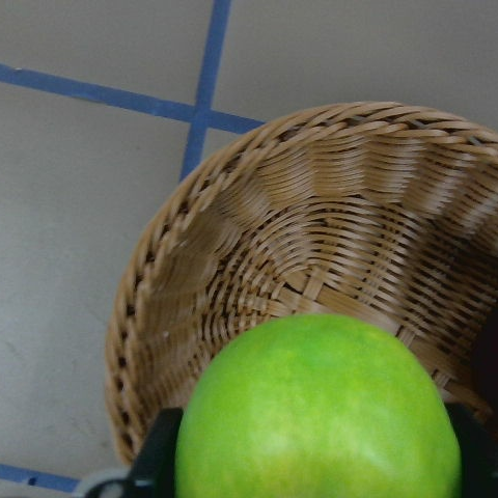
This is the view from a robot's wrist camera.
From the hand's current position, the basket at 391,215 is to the right.
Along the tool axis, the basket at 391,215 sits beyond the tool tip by 12.5 cm.
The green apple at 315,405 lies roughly 3.8 cm from the fingertips.
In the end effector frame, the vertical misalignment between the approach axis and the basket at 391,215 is 6.4 cm up.
